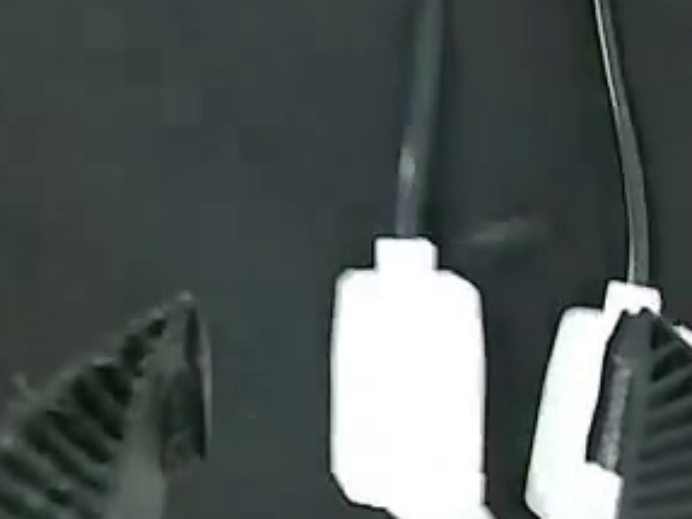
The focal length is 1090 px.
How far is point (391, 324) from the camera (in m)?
0.25
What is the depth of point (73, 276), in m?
0.24
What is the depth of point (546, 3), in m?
0.26
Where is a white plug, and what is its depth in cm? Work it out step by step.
Pixel: (408, 358)
Endpoints: (332, 417), (483, 398)
Size in pixels = √((483 − 332)² + (417 − 398)²) = 152 px
Actual size ≈ 3.5 cm
Distance from the camera = focal length × actual size ÷ size in pixels = 1090 × 3.5 ÷ 152 = 25.1 cm
